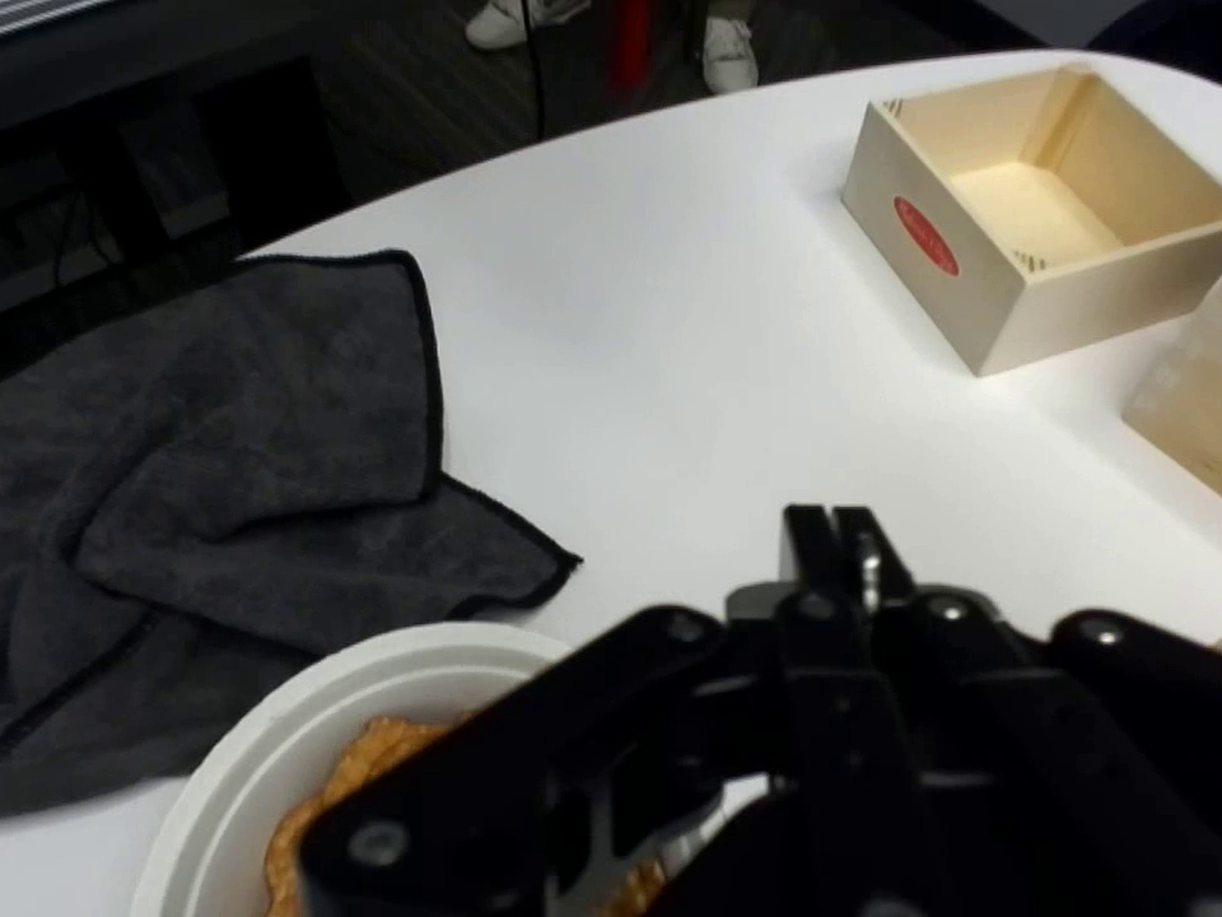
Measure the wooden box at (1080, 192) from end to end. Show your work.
True size ≈ 14.9 cm
Opposite edges: (883, 254), (1190, 158)
Apparent size = √((1190 - 883)² + (254 - 158)²) = 322 px
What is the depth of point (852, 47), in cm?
189.7
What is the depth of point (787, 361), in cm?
43.4
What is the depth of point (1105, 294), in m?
0.417
